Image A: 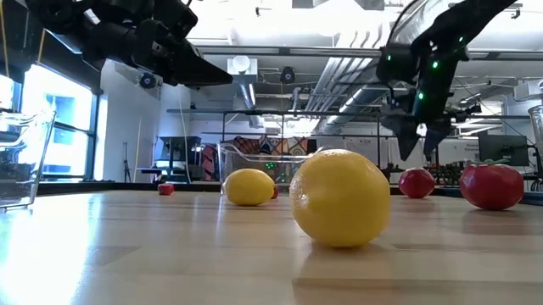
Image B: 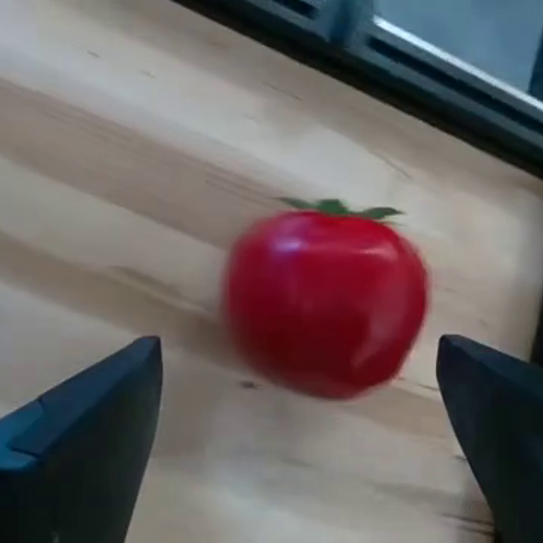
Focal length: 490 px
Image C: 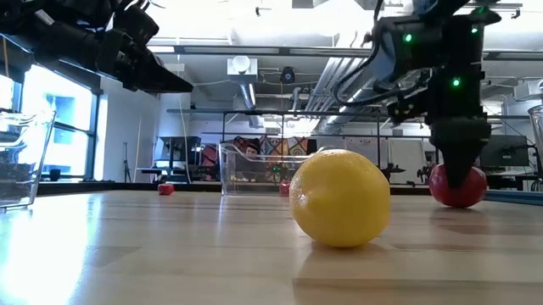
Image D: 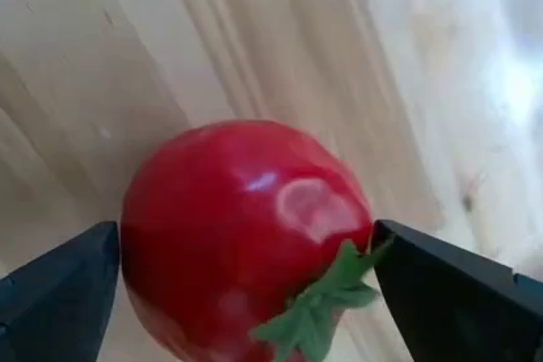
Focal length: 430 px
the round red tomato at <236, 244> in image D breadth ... 0.064 m.
